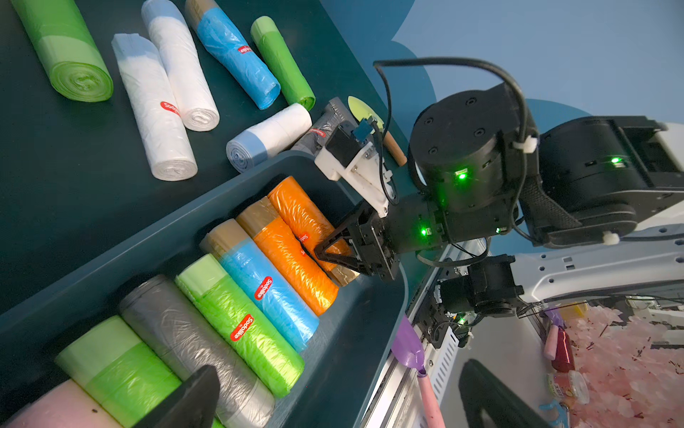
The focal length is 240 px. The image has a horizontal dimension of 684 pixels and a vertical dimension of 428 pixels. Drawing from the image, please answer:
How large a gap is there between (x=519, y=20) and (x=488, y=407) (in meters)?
0.622

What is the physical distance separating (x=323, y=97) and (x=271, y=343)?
1.389ft

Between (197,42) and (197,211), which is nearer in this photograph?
(197,211)

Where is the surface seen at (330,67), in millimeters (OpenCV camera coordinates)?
(-17, -328, 522)

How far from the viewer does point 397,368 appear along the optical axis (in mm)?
370

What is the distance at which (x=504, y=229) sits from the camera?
0.186 m

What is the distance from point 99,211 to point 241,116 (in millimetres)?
205

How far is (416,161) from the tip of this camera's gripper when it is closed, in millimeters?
135

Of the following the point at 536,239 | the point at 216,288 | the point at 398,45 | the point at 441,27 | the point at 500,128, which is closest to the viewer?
the point at 500,128

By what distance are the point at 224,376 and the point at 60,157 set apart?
0.799 feet

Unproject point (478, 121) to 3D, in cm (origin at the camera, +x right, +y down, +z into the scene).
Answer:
(9.2, -6.5, 15.6)

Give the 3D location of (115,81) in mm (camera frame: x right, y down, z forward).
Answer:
(-251, -156, 270)

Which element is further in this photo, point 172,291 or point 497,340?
point 497,340

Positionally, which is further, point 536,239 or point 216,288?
point 216,288

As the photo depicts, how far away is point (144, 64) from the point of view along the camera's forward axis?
0.248 meters

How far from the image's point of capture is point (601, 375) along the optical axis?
2.288 ft

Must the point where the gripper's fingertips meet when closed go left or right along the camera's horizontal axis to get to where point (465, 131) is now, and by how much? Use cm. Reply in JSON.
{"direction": "right", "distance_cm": 8.4}

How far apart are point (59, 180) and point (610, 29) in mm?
777

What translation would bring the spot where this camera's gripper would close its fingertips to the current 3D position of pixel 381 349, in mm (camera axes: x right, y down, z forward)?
(51, 83, 188)

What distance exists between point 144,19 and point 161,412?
0.395 meters

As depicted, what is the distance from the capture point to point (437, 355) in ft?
1.412

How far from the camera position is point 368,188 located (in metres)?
0.236

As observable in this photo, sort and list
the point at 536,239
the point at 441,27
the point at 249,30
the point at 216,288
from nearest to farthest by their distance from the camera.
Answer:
the point at 536,239 → the point at 216,288 → the point at 249,30 → the point at 441,27

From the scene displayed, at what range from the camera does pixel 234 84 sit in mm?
362

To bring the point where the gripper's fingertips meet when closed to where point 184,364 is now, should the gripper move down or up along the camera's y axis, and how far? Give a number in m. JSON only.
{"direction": "down", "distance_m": 0.052}

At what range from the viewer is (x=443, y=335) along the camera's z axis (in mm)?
447

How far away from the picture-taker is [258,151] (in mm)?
302
